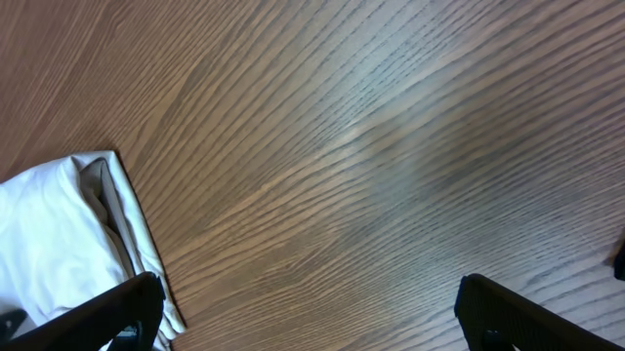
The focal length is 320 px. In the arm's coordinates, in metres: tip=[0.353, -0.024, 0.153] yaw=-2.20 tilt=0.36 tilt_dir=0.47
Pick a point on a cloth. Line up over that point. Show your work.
Cloth: pixel (76, 247)
Where the gripper would land: (378, 166)
Error right in the image ≈ -0.307 m
Error up in the image ≈ -0.106 m
Image right, in the arm's axes = (cos(yaw), sin(yaw)) = (cos(-2.20), sin(-2.20)) = (-0.589, -0.808)
Image up, in the arm's axes = (-sin(yaw), cos(yaw)) = (0.808, -0.589)
Move = error right × image right + error up × image up = -0.307 × (-0.589, -0.808) + (-0.106) × (0.808, -0.589) = (0.095, 0.310) m
Goal = tip + move = (0.353, -0.024) + (0.095, 0.310) = (0.448, 0.286) m
Distance to move = √(0.095² + 0.310²) = 0.324 m
Lined up to begin with (within 0.02 m)? 0.324 ≥ 0.02, so no
